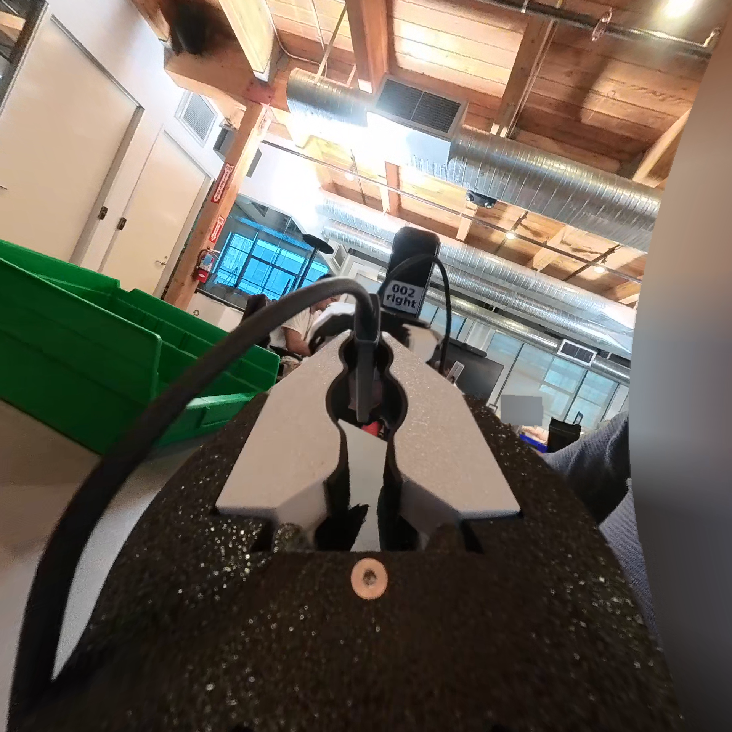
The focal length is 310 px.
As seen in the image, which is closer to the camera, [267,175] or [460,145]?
[460,145]

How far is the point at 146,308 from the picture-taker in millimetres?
441

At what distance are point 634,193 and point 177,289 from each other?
4194 millimetres

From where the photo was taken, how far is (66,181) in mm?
3154

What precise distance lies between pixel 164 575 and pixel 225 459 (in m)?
0.025

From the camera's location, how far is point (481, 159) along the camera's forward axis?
7.863 ft

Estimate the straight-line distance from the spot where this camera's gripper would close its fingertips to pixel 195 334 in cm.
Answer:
37.2

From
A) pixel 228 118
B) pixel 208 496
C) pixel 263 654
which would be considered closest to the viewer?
pixel 263 654

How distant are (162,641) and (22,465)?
9.30 inches

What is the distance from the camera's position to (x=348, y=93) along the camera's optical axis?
2.512 m

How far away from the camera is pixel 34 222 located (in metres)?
3.073

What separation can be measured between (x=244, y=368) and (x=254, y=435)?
0.365 metres

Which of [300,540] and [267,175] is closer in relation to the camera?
[300,540]

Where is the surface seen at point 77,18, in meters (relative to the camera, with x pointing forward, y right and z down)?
(2.720, -2.552, -3.078)

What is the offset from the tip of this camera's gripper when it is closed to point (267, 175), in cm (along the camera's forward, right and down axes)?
(458.4, -152.6, -291.5)

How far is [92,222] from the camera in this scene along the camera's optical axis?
348.9 centimetres

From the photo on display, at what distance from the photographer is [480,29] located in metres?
2.283

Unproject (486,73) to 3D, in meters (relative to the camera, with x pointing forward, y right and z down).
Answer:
(2.572, 1.011, -2.450)

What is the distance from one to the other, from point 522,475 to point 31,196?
4667 mm

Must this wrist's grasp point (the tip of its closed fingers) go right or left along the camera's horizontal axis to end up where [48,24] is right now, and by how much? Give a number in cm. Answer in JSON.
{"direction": "left", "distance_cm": 268.6}

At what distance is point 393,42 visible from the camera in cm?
265.9

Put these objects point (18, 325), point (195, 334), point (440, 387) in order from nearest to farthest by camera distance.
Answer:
point (440, 387)
point (18, 325)
point (195, 334)

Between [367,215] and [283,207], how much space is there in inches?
51.82

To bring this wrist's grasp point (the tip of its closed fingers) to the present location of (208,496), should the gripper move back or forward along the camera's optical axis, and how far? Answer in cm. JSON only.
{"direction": "back", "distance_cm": 8.6}

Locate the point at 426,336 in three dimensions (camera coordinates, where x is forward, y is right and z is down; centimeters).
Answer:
(23.5, 4.7, -2.3)

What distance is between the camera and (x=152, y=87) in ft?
11.362
